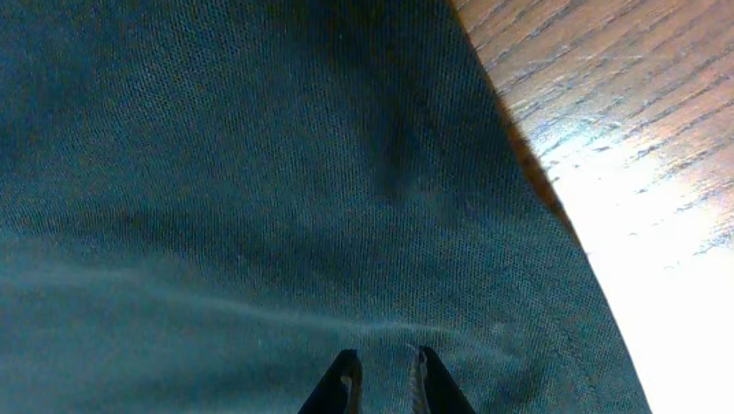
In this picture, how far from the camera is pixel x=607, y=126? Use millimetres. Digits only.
94
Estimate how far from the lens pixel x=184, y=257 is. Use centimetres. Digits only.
13.6
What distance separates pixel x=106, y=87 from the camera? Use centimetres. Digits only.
11.4
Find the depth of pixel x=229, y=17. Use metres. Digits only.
0.098
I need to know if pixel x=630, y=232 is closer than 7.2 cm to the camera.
No
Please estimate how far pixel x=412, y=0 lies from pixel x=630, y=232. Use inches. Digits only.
2.9
